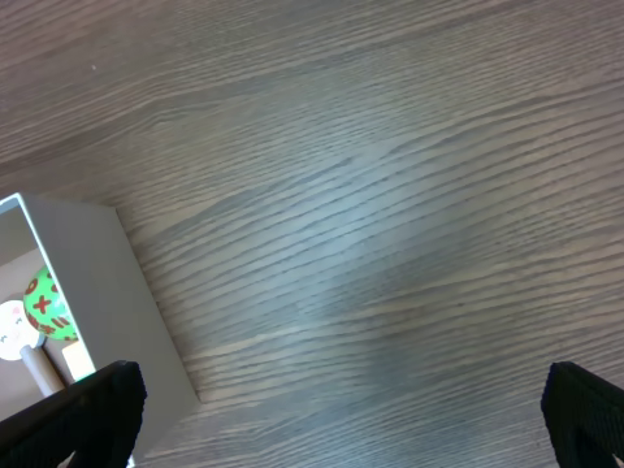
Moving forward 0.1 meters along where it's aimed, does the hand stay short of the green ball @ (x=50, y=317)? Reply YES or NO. YES
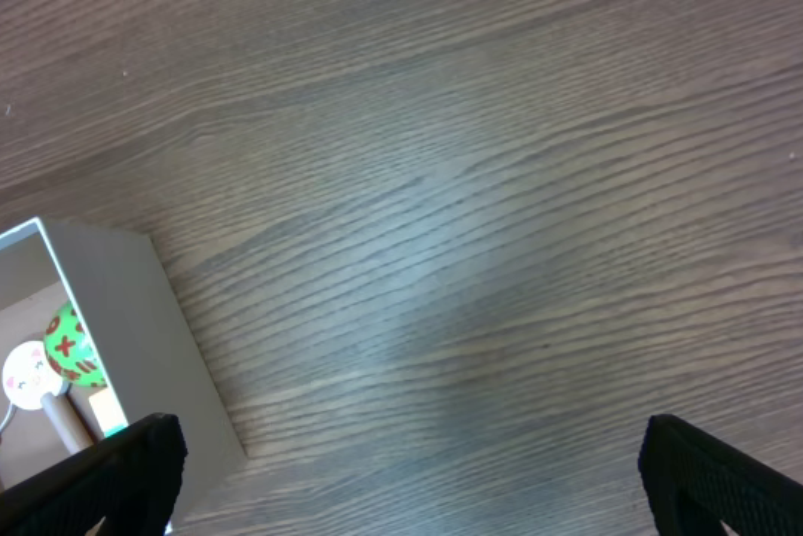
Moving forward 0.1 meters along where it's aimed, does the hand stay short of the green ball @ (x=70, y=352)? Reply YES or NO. YES
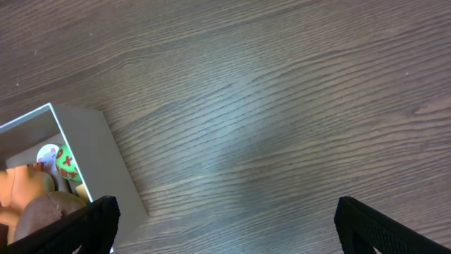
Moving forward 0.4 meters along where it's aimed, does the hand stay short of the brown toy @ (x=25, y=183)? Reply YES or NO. NO
